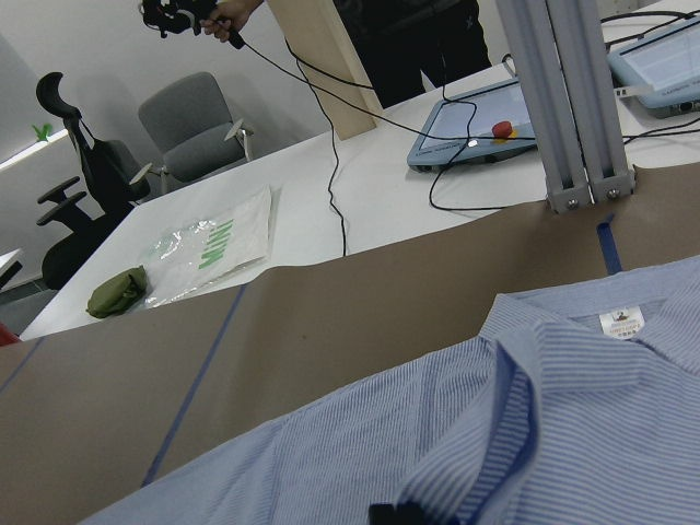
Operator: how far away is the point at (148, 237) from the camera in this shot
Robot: Looks like 124.3 centimeters.
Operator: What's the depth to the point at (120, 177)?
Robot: 243.7 centimeters, roughly.
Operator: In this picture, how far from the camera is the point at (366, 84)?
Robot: Looks like 111.4 centimeters.
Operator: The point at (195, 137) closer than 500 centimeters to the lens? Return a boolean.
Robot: True
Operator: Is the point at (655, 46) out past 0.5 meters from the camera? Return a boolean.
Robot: True
